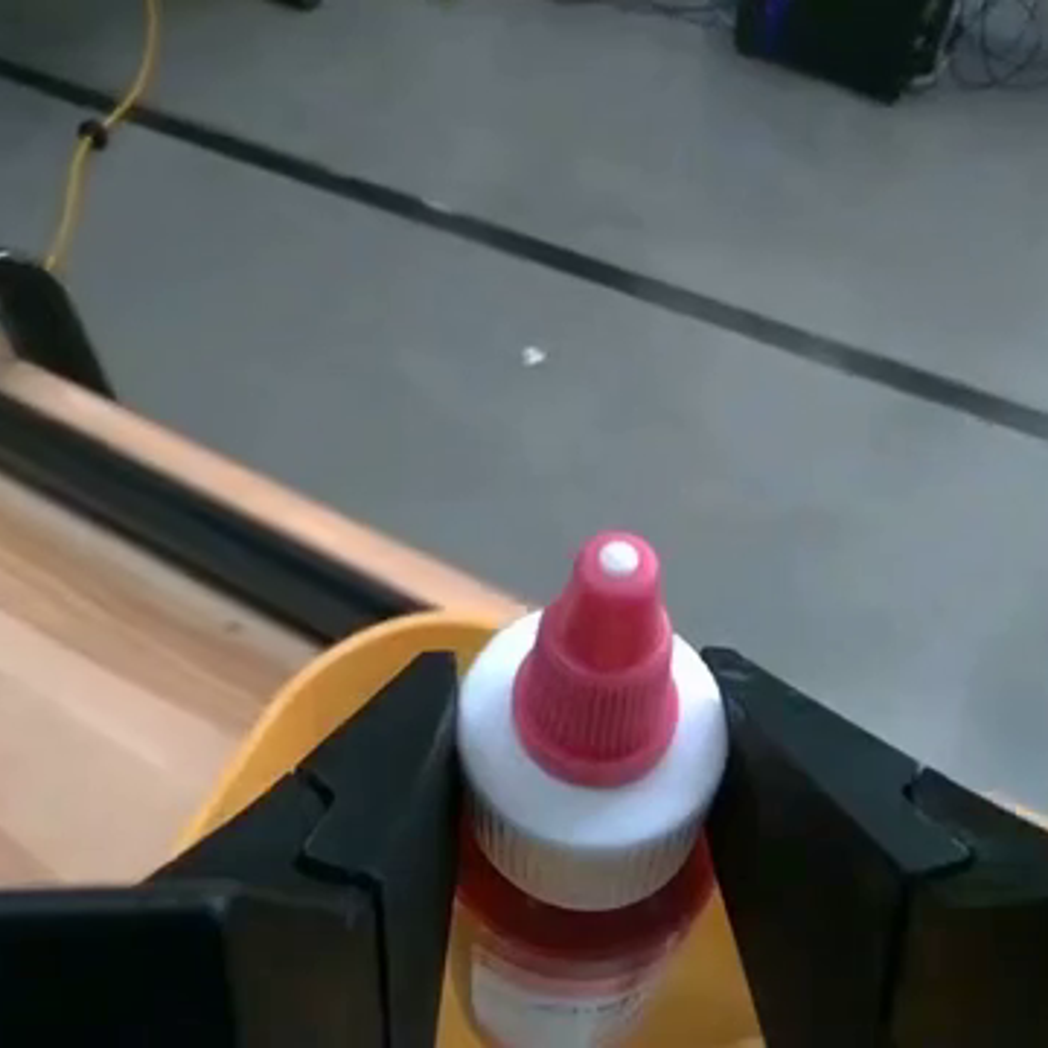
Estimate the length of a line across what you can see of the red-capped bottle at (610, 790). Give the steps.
Real span ≈ 2.2 cm
Endpoints: (469, 788), (710, 792)
Span in pixels = √((710 - 469)² + (792 - 788)²) = 241 px
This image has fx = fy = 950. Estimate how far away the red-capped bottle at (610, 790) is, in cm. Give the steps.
Distance from the camera = focal length · real span / span in pixels = 950 · 2.2 / 241 = 8.7 cm
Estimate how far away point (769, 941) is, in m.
0.081
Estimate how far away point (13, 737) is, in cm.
25.8
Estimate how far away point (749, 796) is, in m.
0.084
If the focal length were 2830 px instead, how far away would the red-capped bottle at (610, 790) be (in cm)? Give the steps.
Distance from the camera = focal length · real span / span in pixels = 2830 · 2.2 / 241 = 25.8 cm
